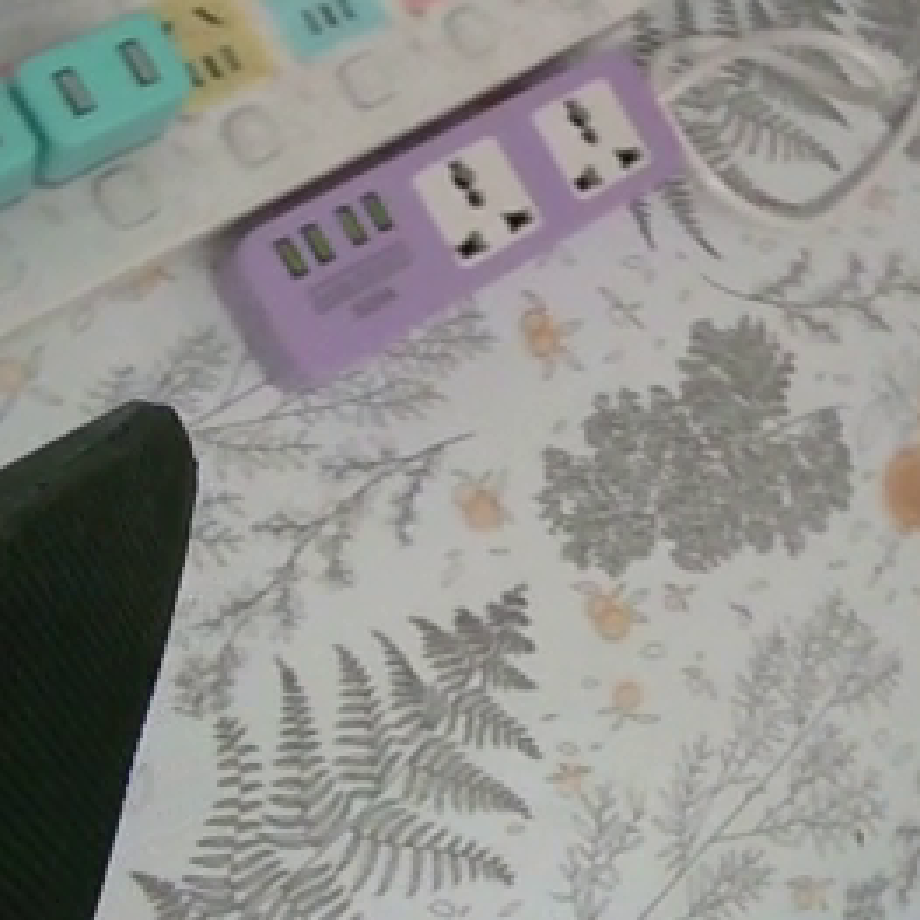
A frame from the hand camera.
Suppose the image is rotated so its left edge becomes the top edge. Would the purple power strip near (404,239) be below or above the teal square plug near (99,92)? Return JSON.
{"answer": "below"}
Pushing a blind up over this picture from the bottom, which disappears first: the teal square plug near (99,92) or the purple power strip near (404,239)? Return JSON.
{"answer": "the purple power strip"}
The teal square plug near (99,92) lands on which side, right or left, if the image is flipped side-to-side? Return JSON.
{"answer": "right"}
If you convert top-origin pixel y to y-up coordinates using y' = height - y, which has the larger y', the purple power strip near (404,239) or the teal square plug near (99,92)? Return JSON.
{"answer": "the teal square plug"}
